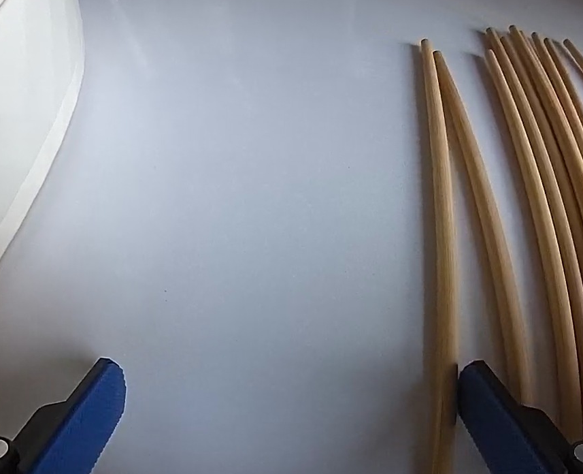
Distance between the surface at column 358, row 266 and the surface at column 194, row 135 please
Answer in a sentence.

The real-world distance between the surface at column 358, row 266 and the surface at column 194, row 135 is approximately 3.2 in.

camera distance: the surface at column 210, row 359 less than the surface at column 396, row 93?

Yes.

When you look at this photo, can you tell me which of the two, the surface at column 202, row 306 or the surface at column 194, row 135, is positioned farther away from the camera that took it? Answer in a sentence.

Of the two, the surface at column 202, row 306 and the surface at column 194, row 135, the farther is the surface at column 194, row 135.

